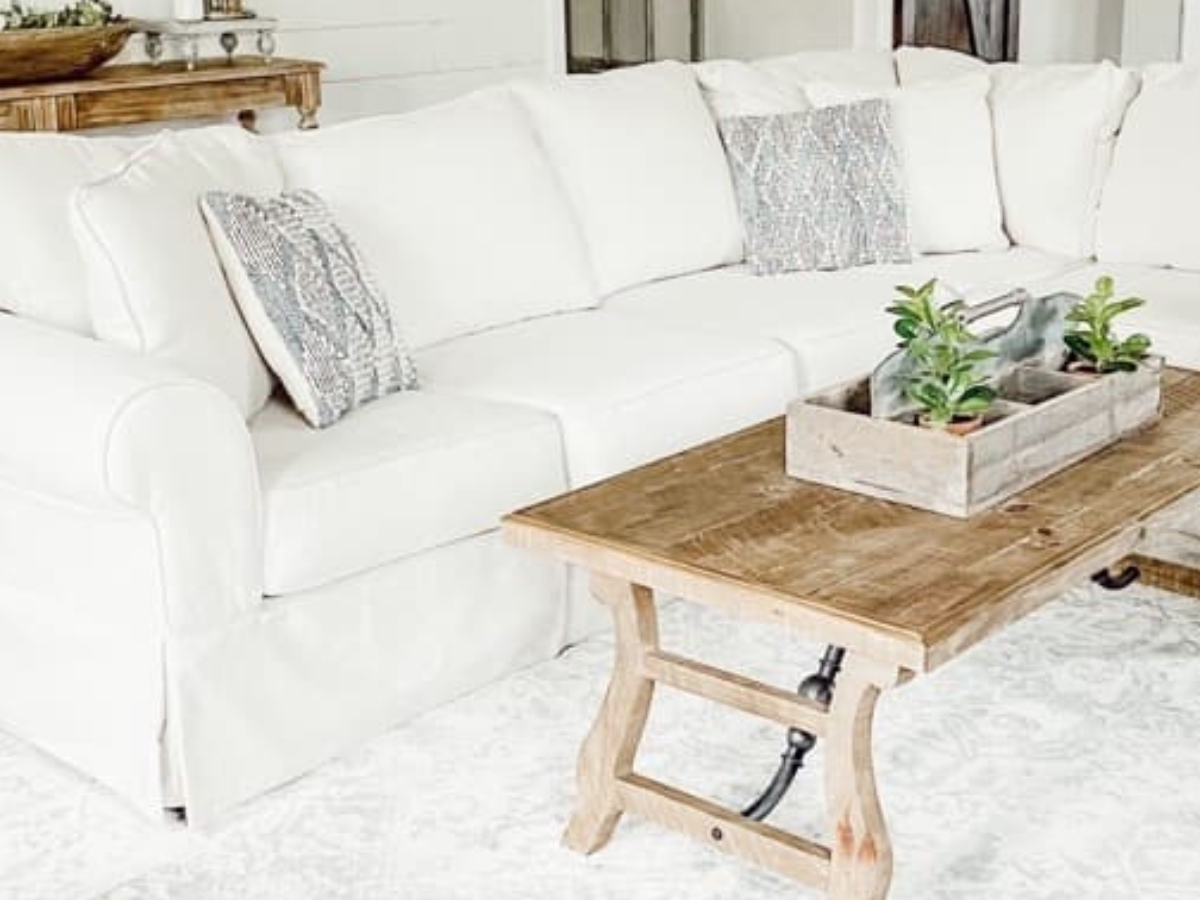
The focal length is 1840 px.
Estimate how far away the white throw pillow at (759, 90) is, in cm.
436.3
